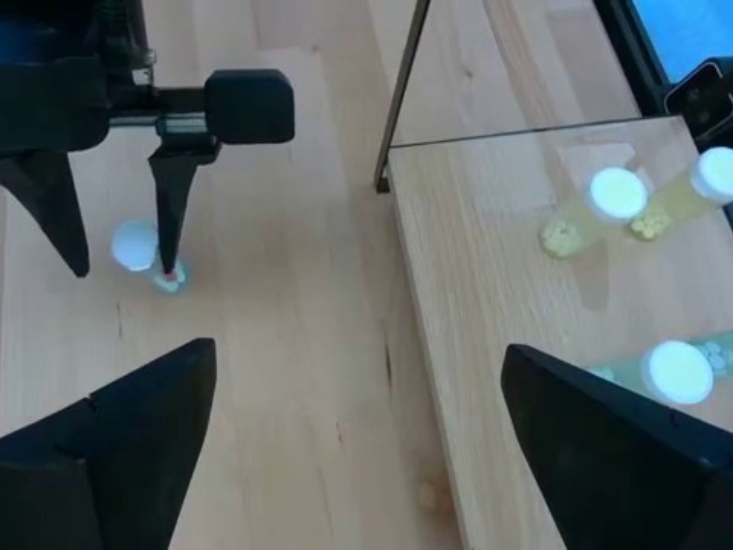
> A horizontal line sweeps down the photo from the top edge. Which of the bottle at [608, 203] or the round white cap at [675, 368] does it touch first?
the bottle
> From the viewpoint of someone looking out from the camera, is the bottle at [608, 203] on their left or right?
right
